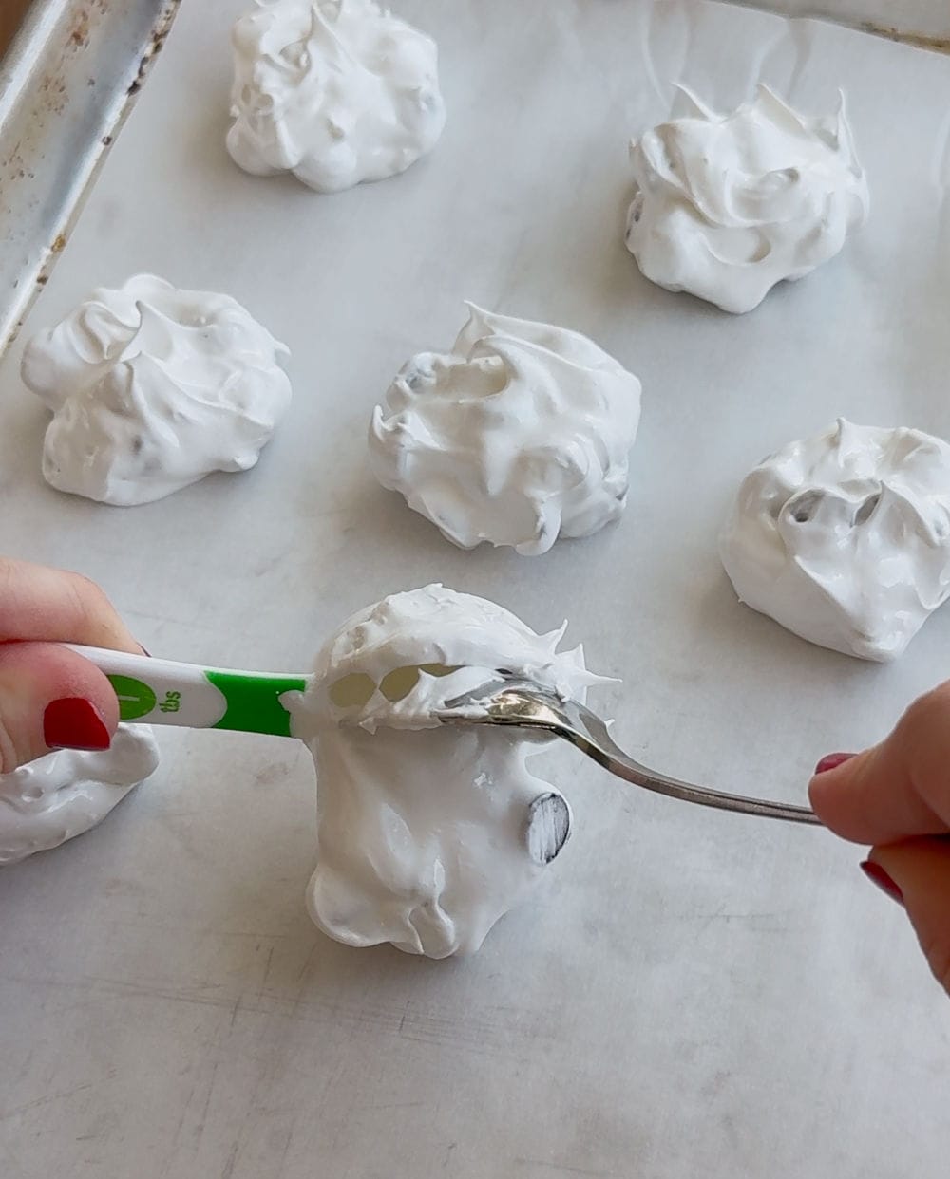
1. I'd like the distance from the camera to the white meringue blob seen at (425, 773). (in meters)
0.38m
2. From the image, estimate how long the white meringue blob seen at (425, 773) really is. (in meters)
0.07m
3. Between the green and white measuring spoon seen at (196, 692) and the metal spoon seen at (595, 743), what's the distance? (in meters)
0.08m
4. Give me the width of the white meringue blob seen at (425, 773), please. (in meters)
0.05m
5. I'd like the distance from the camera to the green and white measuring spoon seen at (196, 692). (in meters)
0.37m
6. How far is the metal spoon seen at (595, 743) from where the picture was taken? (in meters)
0.36m
